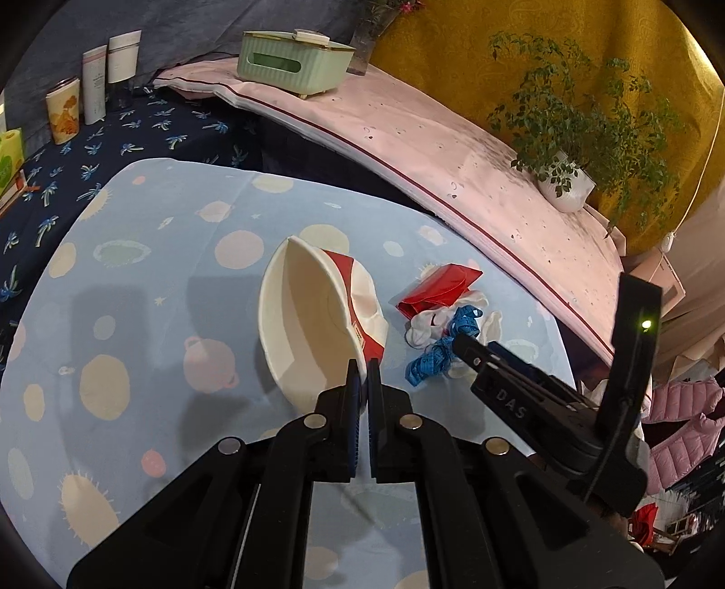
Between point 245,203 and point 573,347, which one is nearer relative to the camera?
point 245,203

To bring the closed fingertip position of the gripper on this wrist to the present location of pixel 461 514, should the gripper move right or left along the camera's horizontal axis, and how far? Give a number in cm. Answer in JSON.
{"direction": "right", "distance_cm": 2.0}

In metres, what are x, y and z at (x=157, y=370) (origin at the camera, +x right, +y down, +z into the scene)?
(-0.149, 0.056, 0.155)

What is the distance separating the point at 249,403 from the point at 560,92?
0.945 meters

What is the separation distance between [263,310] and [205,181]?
9.41 inches

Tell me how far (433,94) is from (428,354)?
988 mm

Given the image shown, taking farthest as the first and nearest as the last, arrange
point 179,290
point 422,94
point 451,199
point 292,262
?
point 422,94, point 451,199, point 179,290, point 292,262

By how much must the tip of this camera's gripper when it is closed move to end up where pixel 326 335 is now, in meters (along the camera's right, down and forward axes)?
(-0.018, -0.014, 0.006)

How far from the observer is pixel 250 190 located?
28.6 cm

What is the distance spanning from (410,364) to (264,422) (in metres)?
0.127

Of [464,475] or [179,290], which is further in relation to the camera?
[179,290]

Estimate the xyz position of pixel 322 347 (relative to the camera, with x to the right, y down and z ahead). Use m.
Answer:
(-0.020, 0.027, 0.137)

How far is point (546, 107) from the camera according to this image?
16.05 inches

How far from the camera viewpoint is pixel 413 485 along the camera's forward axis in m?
0.170

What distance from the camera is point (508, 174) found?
55.6 centimetres

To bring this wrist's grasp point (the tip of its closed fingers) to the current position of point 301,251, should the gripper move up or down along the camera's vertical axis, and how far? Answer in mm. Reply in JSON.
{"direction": "up", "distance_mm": 54}

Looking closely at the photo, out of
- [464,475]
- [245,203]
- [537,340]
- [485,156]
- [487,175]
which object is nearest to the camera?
[464,475]

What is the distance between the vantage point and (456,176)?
403 mm

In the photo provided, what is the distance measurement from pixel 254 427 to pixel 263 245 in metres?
0.161

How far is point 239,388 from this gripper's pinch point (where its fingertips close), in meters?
0.100

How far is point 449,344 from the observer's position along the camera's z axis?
223 millimetres

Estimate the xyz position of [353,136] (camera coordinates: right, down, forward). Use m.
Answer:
(-0.014, -0.226, 0.356)

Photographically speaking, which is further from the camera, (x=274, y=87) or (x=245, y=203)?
(x=274, y=87)

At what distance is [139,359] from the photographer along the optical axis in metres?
0.154

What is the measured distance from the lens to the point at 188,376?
163 mm

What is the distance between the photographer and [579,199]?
1.764 ft

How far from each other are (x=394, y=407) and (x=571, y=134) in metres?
0.829
